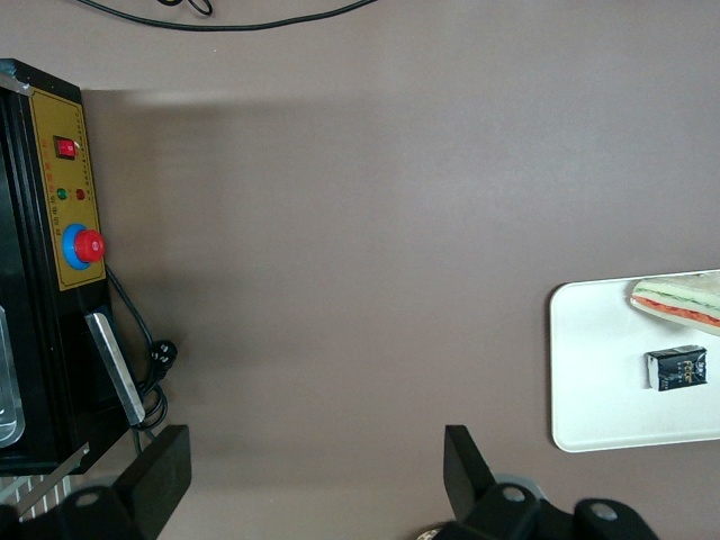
depth from camera for pixel 662,261
59.3 centimetres
Which has the larger distance to the camera, pixel 531,474 or pixel 236,54?
pixel 531,474
What's the depth to pixel 673,448?
63.8 centimetres
need distance pixel 673,448 to pixel 236,54
81.4 centimetres
Checking: how far is pixel 639,425 from my camera right now?
62.7 centimetres
How far away from the viewer does pixel 359,192 sit?
56.8 centimetres
Work out how far pixel 107,300 is from the camera's viewpoint.
55.8 centimetres
